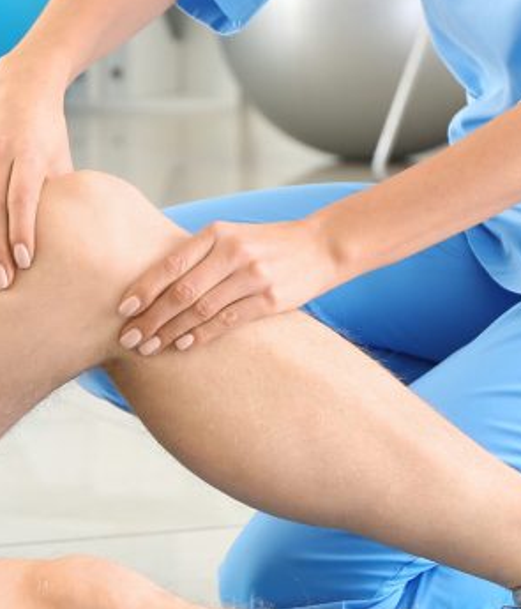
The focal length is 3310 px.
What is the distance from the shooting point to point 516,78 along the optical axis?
2.46m

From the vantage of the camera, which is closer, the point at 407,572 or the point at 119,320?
the point at 119,320

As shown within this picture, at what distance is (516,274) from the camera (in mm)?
2500

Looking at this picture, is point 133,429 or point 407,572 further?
point 133,429

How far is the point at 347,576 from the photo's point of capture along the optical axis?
2.42 metres

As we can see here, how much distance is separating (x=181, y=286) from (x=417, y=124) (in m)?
4.46

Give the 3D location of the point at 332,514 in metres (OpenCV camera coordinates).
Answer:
(0.04, 0.13, 2.03)

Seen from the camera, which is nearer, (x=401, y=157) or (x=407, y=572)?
(x=407, y=572)

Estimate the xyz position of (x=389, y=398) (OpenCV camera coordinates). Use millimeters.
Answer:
(79, 57, 2035)

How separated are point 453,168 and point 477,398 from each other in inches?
10.8

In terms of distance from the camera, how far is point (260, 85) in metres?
6.47

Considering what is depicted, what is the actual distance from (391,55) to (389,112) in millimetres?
229

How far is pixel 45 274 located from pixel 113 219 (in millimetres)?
55

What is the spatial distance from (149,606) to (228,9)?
96cm

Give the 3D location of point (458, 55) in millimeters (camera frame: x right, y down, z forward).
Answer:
(156, -197, 2623)

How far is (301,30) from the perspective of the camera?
6.20 metres

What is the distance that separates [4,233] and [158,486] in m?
1.24

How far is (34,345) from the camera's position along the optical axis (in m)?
2.00

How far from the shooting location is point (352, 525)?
204 centimetres

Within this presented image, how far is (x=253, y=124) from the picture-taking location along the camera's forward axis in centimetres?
787

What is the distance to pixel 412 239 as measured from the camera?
2150 mm

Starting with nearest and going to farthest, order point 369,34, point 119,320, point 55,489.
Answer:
point 119,320 → point 55,489 → point 369,34

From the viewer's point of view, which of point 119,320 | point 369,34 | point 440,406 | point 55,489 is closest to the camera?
point 119,320
